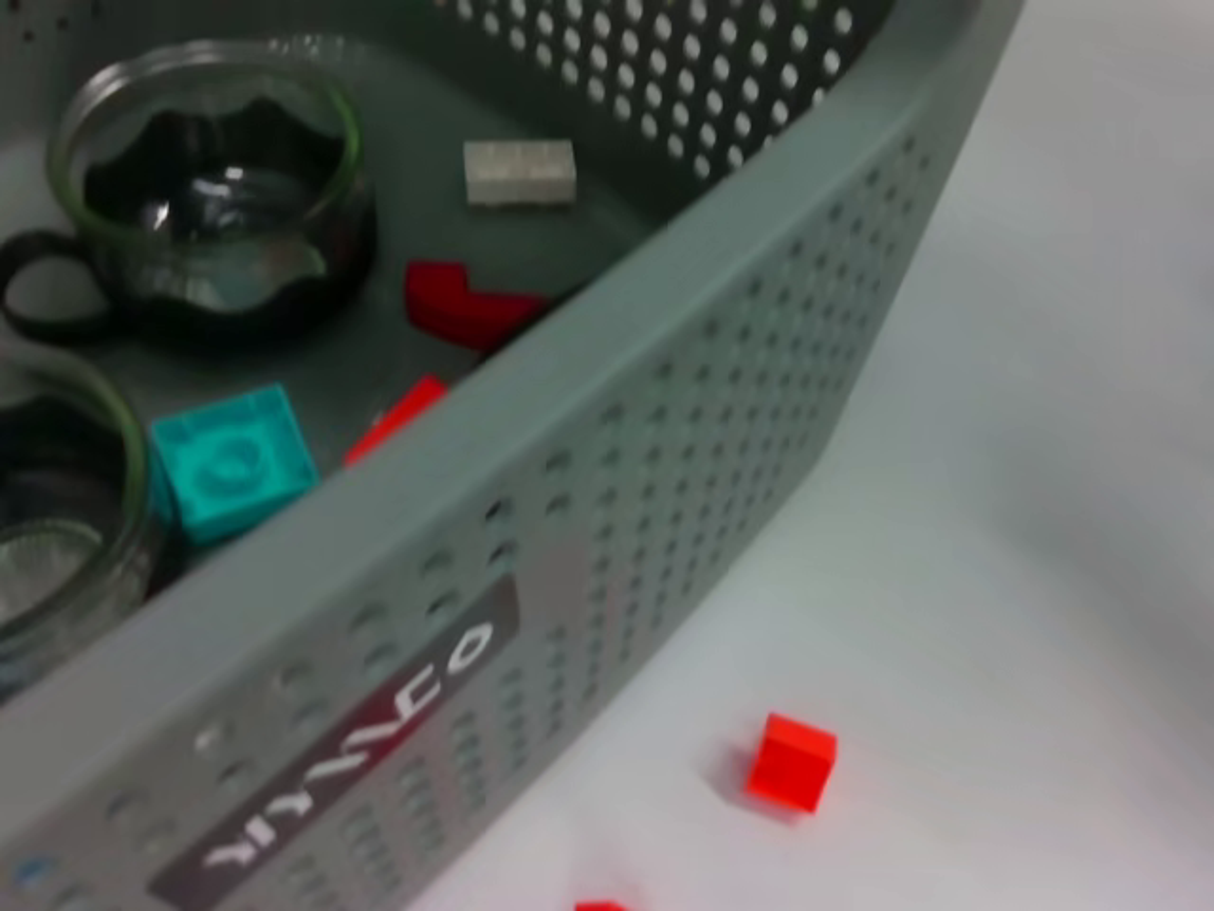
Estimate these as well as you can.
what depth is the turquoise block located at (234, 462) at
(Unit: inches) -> About 10.8 inches.
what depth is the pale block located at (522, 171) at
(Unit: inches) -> About 13.2 inches.
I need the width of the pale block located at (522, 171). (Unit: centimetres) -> Probably around 1.9 centimetres.
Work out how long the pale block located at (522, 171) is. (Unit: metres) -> It measures roughly 0.032 metres.
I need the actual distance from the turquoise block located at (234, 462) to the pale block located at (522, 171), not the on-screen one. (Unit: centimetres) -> roughly 12.3 centimetres
